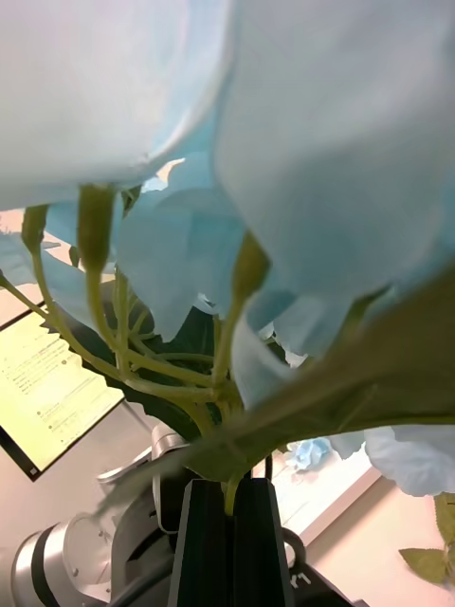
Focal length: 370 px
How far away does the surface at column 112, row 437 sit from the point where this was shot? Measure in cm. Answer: Around 218.0 cm.
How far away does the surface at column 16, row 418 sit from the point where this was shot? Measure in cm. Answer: Around 161.4 cm.
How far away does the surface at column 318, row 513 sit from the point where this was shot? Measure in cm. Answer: Around 49.5 cm.
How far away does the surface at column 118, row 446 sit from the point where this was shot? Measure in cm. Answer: Around 219.9 cm.
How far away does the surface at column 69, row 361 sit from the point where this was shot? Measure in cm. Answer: Around 180.6 cm.
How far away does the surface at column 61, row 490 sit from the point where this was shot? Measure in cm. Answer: Around 211.5 cm.
